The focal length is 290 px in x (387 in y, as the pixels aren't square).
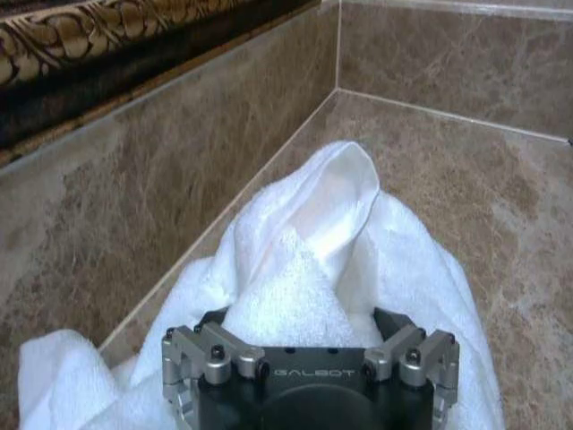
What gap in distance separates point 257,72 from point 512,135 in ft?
1.192

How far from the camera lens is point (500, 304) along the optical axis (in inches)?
9.57

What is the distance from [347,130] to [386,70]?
116mm

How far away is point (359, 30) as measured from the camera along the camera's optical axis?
464 mm

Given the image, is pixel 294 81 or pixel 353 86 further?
pixel 353 86

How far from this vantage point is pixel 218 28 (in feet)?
0.846

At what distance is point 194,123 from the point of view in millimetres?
260

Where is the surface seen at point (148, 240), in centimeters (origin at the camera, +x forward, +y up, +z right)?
(24.4, -1.4, -12.0)

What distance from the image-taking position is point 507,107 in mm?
414

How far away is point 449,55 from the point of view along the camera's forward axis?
422mm

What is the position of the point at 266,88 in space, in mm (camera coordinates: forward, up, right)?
(340, 113, -29)

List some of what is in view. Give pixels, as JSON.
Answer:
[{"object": "white towel", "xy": [331, 224]}]

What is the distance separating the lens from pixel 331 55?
471 mm

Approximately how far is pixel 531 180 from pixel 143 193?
1.388 ft

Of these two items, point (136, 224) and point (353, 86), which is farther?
point (353, 86)

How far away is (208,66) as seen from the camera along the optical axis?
0.259 metres

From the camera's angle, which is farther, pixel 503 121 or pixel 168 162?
pixel 503 121
